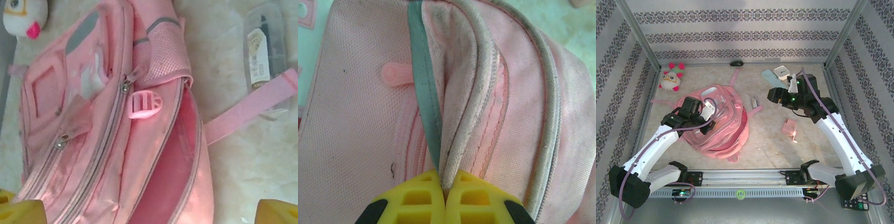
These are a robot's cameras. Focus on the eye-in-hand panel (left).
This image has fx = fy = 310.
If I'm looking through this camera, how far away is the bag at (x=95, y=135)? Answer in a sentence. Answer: The estimated depth of the bag at (x=95, y=135) from the camera is 32.0 cm.
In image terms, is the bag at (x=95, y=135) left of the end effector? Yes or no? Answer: yes
